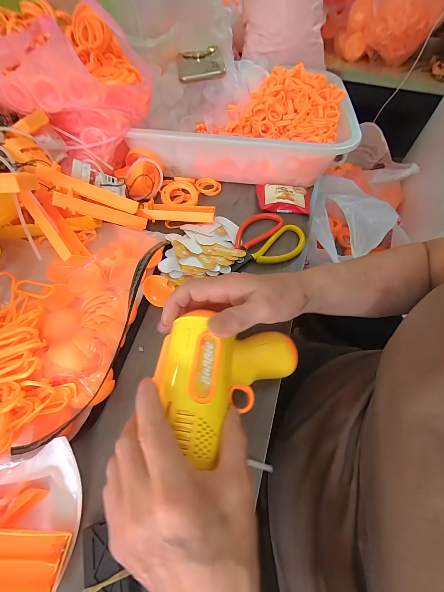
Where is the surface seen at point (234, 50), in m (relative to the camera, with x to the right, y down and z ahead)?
(0.037, -0.700, 0.738)

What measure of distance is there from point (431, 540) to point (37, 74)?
0.518 meters

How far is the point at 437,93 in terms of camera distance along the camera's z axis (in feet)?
2.391

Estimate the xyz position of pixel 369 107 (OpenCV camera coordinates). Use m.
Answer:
(0.422, -0.538, 0.739)

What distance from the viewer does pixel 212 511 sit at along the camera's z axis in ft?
0.446

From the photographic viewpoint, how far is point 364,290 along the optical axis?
25.9 centimetres

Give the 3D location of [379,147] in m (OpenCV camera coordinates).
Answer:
(0.469, -0.440, 0.769)

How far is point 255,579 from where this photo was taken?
0.132 meters

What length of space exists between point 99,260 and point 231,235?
0.585 ft

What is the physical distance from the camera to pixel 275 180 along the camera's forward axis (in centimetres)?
42.4

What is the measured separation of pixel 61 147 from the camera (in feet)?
1.161

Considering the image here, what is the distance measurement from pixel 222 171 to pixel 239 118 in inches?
5.34

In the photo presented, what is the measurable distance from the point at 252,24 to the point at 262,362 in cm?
82.9

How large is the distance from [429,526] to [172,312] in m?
0.203

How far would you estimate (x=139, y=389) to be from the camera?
17.9 centimetres

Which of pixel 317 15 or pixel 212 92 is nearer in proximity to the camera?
pixel 212 92

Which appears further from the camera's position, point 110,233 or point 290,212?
point 290,212

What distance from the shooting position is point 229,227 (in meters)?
0.382

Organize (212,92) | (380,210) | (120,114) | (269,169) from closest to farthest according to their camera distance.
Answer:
1. (120,114)
2. (269,169)
3. (212,92)
4. (380,210)

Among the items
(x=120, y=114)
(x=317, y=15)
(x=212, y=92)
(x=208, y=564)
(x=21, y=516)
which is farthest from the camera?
(x=317, y=15)

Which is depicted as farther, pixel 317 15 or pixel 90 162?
pixel 317 15

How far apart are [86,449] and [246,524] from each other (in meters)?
0.163

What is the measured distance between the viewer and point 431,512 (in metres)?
0.133
